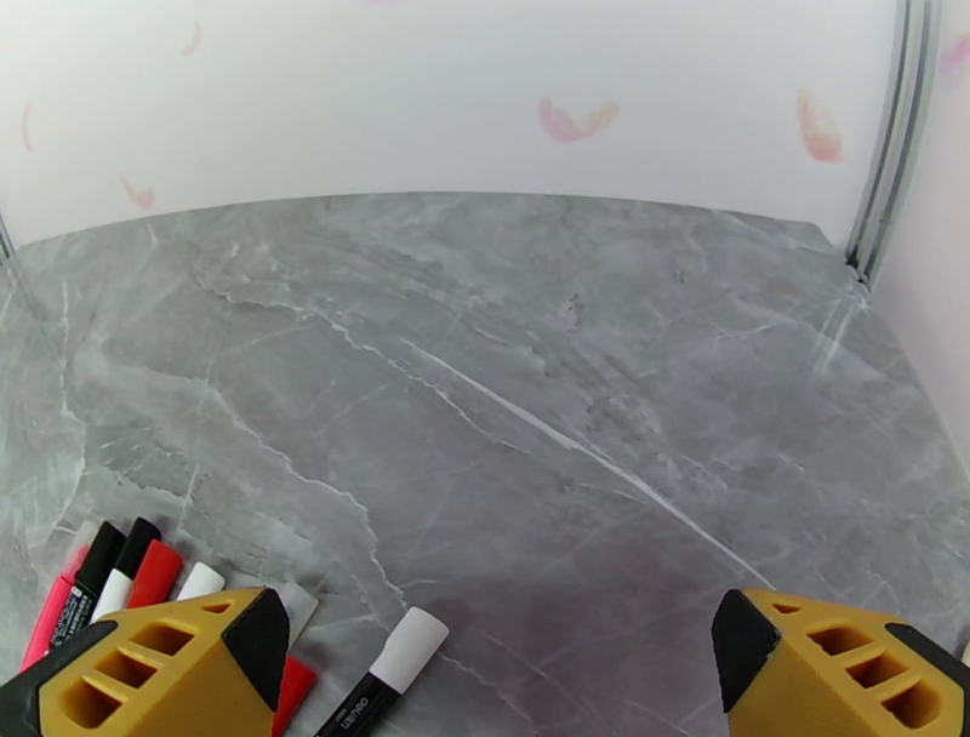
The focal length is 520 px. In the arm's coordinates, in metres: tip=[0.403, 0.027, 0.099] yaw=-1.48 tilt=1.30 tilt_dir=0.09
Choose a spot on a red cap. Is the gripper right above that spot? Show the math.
Red cap: at (159, 569)
Where the gripper would land: (507, 704)
Offset right in the image ≈ -0.151 m
Offset up in the image ≈ 0.035 m
Image right, in the arm's axes = (cos(yaw), sin(yaw)) = (cos(-1.48), sin(-1.48)) = (0.091, -0.996)
Image up, in the arm's axes = (-sin(yaw), cos(yaw)) = (0.996, 0.091)
Move = offset right × image right + offset up × image up = -0.151 × (0.091, -0.996) + 0.035 × (0.996, 0.091) = (0.021, 0.154) m
Goal = tip + move = (0.403, 0.027) + (0.021, 0.154) = (0.424, 0.181) m
Distance to move = √(0.021² + 0.154²) = 0.155 m
Lined up (within 0.02 m)? 0.155 ≥ 0.02, so no
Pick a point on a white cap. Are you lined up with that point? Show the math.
White cap: at (418, 633)
Where the gripper would land: (507, 704)
Offset right in the image ≈ -0.032 m
Offset up in the image ≈ 0.024 m
Image right, in the arm's axes = (cos(yaw), sin(yaw)) = (cos(-1.48), sin(-1.48)) = (0.091, -0.996)
Image up, in the arm's axes = (-sin(yaw), cos(yaw)) = (0.996, 0.091)
Move = offset right × image right + offset up × image up = -0.032 × (0.091, -0.996) + 0.024 × (0.996, 0.091) = (0.021, 0.034) m
Goal = tip + move = (0.403, 0.027) + (0.021, 0.034) = (0.424, 0.061) m
Distance to move = √(0.021² + 0.034²) = 0.040 m
Lined up (within 0.02 m)? 0.040 ≥ 0.02, so no
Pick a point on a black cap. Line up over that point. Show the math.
Black cap: at (143, 533)
Where the gripper would land: (507, 704)
Offset right in the image ≈ -0.169 m
Offset up in the image ≈ 0.052 m
Image right, in the arm's axes = (cos(yaw), sin(yaw)) = (cos(-1.48), sin(-1.48)) = (0.091, -0.996)
Image up, in the arm's axes = (-sin(yaw), cos(yaw)) = (0.996, 0.091)
Move = offset right × image right + offset up × image up = -0.169 × (0.091, -0.996) + 0.052 × (0.996, 0.091) = (0.036, 0.173) m
Goal = tip + move = (0.403, 0.027) + (0.036, 0.173) = (0.439, 0.200) m
Distance to move = √(0.036² + 0.173²) = 0.177 m
Lined up already (within 0.02 m)? 0.177 ≥ 0.02, so no
